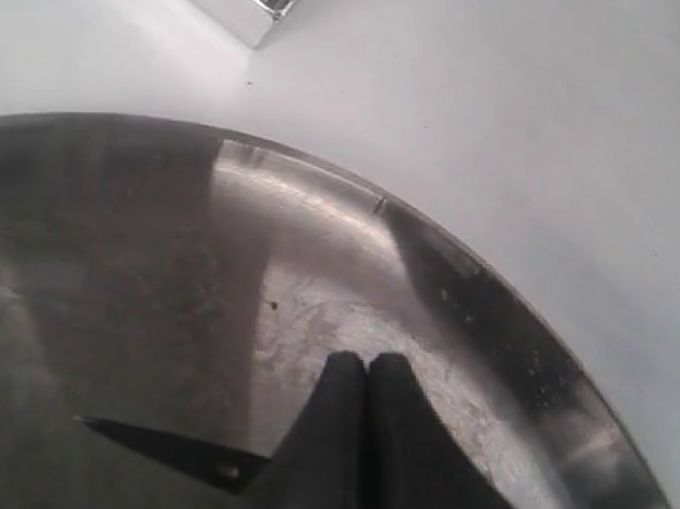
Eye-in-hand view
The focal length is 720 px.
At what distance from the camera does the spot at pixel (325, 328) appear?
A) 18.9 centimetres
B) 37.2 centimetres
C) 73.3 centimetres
A) 18.9 centimetres

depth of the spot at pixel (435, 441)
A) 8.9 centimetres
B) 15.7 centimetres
A) 8.9 centimetres

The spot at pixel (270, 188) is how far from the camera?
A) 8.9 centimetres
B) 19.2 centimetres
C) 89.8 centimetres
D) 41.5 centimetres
B) 19.2 centimetres

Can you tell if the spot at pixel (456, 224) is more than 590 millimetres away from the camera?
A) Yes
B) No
B) No

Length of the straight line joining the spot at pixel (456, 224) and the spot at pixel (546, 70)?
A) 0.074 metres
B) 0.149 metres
B) 0.149 metres

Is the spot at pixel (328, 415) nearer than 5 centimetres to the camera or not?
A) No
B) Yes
A) No

